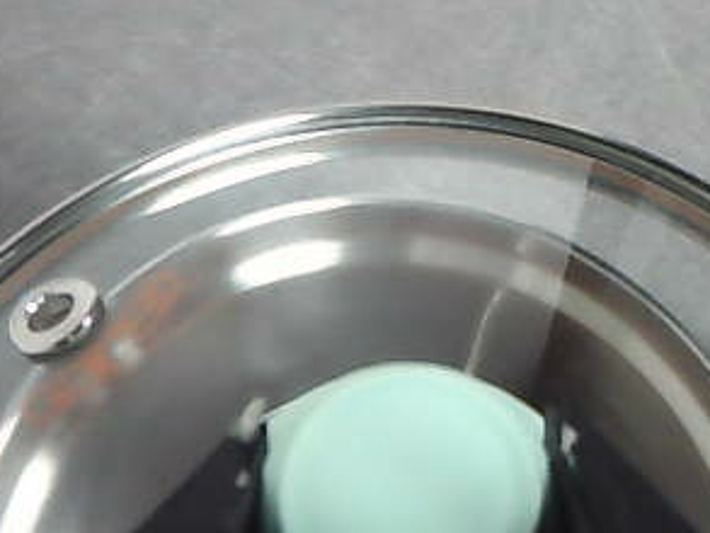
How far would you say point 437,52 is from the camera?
17.31 inches

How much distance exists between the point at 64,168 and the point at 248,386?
0.267 meters

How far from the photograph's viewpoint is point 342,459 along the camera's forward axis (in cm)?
10.9

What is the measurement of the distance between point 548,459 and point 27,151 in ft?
1.116

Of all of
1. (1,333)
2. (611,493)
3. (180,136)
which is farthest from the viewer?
(180,136)

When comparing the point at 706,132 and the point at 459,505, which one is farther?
the point at 706,132

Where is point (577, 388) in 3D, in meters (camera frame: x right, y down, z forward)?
(0.032, 0.018, 0.158)

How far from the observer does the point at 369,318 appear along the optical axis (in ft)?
0.552

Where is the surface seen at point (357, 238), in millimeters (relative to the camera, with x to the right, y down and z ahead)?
(0, -4, 172)

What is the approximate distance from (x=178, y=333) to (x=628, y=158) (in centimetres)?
7.6

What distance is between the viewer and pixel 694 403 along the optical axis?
15.3 cm

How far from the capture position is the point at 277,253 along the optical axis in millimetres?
171

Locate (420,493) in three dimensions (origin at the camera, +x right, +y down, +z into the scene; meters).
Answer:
(0.006, 0.022, 0.107)

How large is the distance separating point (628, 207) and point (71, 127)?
0.960ft

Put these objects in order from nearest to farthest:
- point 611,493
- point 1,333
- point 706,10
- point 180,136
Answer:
1. point 611,493
2. point 1,333
3. point 180,136
4. point 706,10

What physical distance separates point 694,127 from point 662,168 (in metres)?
0.266

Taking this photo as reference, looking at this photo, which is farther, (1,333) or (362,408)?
(1,333)

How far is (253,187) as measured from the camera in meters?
0.175

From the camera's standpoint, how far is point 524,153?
0.579 ft

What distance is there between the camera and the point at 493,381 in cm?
16.1

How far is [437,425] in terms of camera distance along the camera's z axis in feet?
0.361

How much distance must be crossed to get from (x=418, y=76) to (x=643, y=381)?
0.962 ft

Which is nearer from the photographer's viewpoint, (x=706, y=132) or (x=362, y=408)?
(x=362, y=408)
